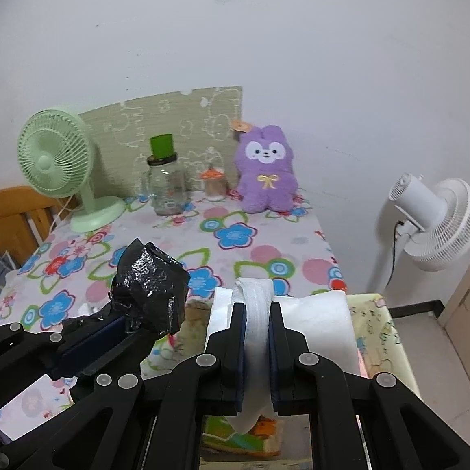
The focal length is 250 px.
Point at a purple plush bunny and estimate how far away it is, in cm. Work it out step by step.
Position in the image: (266, 172)
Edge pixels: (236, 168), (292, 164)
Apparent size = sqrt((292 - 236)^2 + (168 - 164)^2) = 56 px
Real size ≈ 13.0 cm
Distance = focal length * real size / apparent size = 250 * 13.0 / 56 = 58.0 cm
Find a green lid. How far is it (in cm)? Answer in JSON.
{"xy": [162, 146], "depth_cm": 47.8}
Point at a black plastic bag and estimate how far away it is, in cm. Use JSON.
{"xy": [151, 290], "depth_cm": 12.3}
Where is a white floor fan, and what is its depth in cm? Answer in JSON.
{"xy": [436, 221], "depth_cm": 53.2}
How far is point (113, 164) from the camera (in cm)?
61.0
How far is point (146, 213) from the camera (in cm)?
58.3
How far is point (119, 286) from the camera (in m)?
0.123
